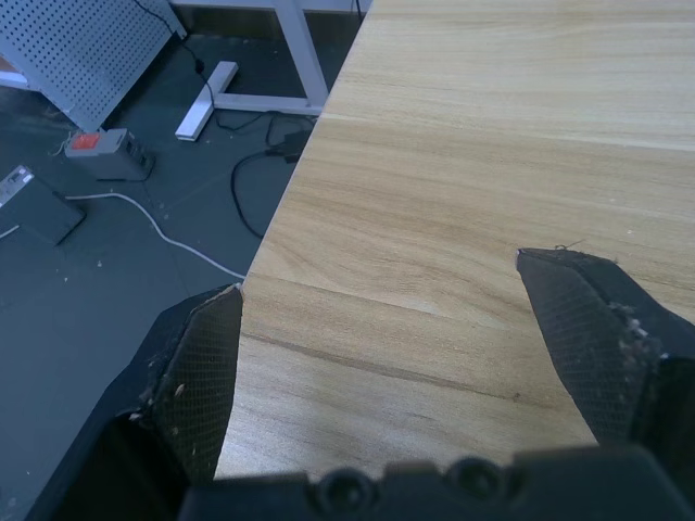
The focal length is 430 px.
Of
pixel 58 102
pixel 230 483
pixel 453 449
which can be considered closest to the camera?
pixel 230 483

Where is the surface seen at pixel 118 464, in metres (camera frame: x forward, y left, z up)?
(0.064, 0.035, -0.030)

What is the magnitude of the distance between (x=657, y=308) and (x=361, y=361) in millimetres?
95

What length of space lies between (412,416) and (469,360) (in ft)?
0.084

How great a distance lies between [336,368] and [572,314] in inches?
3.35

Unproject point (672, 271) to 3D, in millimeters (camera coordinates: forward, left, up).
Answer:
(142, -107, -3)

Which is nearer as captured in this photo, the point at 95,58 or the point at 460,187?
the point at 460,187

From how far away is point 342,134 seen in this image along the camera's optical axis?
0.673 ft

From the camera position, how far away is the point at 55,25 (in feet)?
3.498

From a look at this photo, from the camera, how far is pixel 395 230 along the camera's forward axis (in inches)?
6.74

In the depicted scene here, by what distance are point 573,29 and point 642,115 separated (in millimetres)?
64

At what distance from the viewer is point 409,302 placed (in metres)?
0.154

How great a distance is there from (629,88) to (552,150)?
48 millimetres

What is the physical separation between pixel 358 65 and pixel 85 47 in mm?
1259

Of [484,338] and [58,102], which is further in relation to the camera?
[58,102]

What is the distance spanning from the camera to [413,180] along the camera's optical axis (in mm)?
182

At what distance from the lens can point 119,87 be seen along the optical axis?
4.167 ft

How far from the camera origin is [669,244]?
14.7 centimetres

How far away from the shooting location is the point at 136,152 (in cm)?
113.5

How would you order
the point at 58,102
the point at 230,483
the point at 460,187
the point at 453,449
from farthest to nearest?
the point at 58,102
the point at 460,187
the point at 453,449
the point at 230,483

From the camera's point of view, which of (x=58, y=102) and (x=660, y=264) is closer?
(x=660, y=264)

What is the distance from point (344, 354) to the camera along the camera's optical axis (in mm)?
149

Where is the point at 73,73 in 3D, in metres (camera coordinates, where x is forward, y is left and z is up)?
(1.135, 0.746, 0.505)
